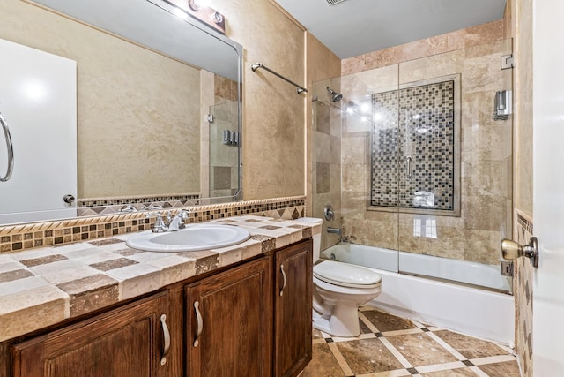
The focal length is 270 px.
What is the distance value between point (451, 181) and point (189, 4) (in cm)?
243

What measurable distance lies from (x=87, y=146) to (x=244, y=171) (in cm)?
90

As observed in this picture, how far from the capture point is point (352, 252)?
275cm

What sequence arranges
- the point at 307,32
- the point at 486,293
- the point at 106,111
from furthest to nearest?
1. the point at 307,32
2. the point at 486,293
3. the point at 106,111

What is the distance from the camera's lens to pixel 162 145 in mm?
1396

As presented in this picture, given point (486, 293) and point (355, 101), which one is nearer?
point (486, 293)

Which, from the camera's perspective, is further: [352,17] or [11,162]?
[352,17]

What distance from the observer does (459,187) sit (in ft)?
7.90

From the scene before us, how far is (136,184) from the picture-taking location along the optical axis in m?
1.28

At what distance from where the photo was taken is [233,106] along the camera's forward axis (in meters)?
1.75

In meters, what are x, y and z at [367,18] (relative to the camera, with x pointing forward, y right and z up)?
(2.25, 0.70, 1.40)

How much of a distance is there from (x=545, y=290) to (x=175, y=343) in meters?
0.93

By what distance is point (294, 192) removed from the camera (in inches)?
92.1

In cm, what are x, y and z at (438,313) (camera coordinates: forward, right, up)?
(204, 117, -94)

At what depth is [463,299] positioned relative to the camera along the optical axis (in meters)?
1.95

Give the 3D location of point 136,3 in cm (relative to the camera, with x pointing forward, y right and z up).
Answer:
(127, -68, 86)

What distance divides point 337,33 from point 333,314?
2376mm

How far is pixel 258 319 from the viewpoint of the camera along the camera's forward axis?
1099 millimetres

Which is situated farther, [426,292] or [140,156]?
[426,292]

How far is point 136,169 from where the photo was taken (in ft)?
4.21

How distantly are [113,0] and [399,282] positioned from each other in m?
2.54

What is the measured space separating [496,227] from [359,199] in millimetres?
1162

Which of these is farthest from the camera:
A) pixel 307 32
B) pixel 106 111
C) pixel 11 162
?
pixel 307 32
